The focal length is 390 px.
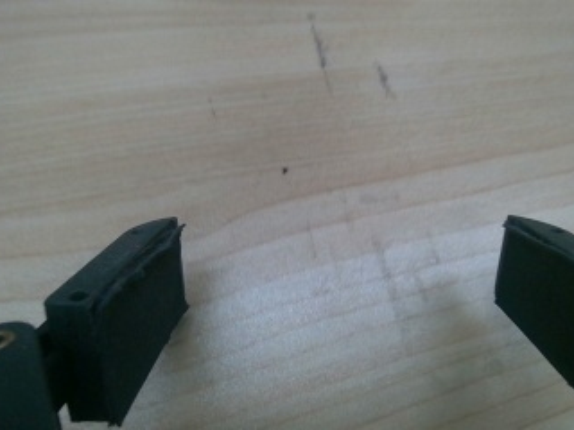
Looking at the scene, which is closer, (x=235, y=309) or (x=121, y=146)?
(x=235, y=309)

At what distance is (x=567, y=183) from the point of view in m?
0.138

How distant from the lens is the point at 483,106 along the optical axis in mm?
153

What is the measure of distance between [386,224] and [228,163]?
6.0 centimetres

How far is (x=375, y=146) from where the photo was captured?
5.68 inches

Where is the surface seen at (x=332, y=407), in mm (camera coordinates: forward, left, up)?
(110, -13, -55)

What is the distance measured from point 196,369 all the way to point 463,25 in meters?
0.174

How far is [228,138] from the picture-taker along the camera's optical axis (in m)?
0.145

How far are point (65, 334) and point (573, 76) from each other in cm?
19.8

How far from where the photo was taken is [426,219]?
0.436ft

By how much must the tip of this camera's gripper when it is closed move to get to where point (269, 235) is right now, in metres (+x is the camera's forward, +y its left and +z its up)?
(0.018, 0.019, 0.001)

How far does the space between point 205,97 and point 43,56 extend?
0.071 meters

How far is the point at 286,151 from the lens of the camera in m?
0.143

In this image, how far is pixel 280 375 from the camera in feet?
0.373

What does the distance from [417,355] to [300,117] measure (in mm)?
93

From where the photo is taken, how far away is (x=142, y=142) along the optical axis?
0.144 meters

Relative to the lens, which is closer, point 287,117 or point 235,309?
point 235,309

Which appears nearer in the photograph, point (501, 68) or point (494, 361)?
point (494, 361)

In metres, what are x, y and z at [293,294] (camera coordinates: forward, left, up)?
(0.123, -0.002, -0.025)

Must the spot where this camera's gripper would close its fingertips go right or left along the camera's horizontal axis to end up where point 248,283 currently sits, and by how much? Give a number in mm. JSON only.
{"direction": "left", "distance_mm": 26}

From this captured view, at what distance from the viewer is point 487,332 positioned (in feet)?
0.385

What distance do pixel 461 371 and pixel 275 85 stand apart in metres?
0.120

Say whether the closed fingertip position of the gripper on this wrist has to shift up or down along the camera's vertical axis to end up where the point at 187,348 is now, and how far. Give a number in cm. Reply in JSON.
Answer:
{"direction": "down", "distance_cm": 3.2}

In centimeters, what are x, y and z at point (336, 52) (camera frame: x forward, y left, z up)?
(16.0, -2.0, 6.7)

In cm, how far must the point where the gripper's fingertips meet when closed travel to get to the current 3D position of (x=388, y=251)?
2.6
